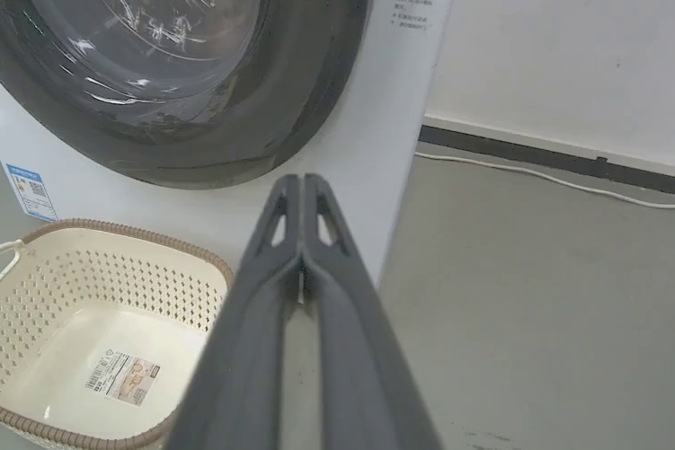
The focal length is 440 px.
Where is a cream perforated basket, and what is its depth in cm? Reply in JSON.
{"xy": [66, 351], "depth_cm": 58.4}
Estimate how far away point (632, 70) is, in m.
0.798
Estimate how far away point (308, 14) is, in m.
0.339
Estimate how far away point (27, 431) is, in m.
0.379
